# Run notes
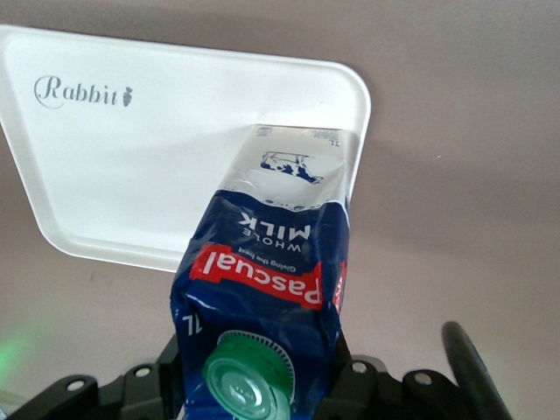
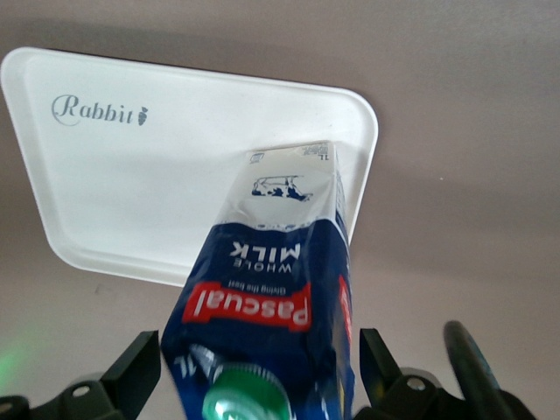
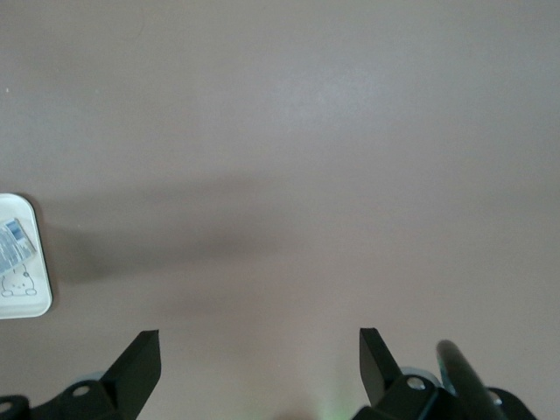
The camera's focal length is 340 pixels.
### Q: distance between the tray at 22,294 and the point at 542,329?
96.4 centimeters

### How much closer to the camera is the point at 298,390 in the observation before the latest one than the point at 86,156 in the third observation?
43.3 centimeters

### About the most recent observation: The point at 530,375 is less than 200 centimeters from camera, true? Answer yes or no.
yes

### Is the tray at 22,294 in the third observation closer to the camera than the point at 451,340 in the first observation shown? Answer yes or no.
no

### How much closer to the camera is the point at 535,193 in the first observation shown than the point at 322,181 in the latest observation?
29.0 centimeters

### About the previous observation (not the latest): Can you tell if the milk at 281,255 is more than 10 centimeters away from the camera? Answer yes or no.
yes

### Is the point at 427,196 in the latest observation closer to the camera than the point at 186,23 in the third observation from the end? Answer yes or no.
no

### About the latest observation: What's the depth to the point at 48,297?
59.5 centimeters

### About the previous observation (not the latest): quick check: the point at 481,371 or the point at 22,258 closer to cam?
the point at 481,371

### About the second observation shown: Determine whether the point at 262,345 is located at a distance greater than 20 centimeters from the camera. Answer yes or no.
no

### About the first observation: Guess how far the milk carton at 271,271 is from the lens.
13.6 centimeters

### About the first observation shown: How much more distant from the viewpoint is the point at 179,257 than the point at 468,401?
27.2 centimeters

